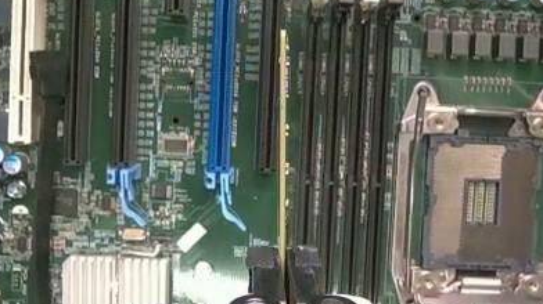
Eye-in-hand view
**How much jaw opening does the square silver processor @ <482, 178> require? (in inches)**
1.9 in.

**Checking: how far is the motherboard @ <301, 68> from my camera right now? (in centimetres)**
23.7 cm.

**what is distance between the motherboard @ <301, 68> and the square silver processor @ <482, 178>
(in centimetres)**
9.4 cm.

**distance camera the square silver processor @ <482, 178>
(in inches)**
9.4 in.

